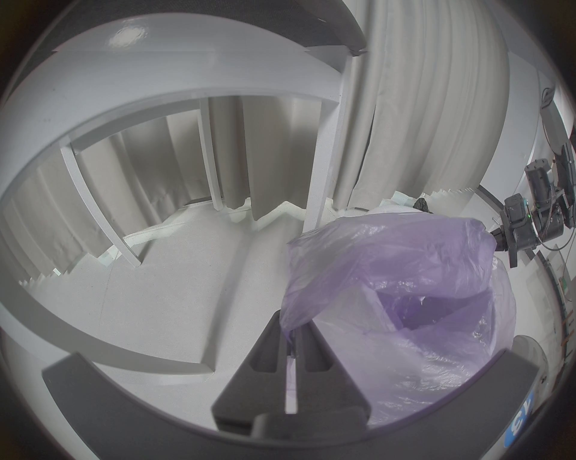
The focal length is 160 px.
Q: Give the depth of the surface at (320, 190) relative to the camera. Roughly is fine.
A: 0.24 metres
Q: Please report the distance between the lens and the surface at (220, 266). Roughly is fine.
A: 0.38 metres
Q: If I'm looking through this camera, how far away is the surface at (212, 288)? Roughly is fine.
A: 0.34 metres
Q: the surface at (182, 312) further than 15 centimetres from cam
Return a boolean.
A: True
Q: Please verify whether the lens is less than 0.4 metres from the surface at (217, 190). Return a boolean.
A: False
